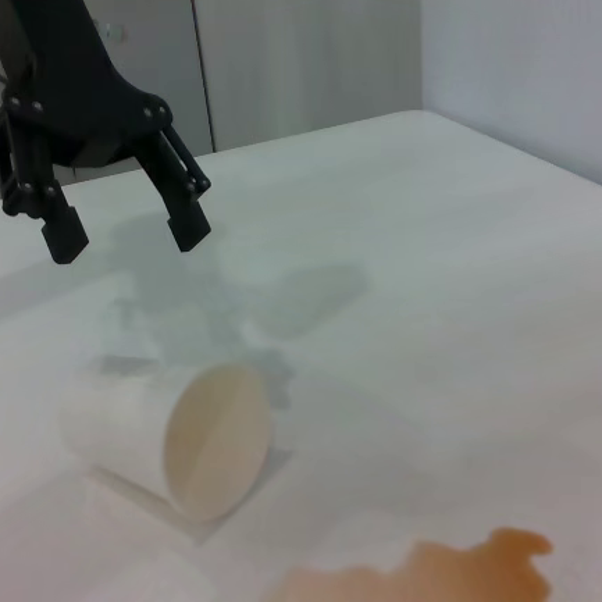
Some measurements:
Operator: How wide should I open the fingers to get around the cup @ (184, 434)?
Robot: about 5.5 centimetres
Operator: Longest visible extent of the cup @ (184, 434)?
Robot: about 10.1 centimetres
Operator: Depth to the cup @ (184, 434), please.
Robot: about 36.2 centimetres
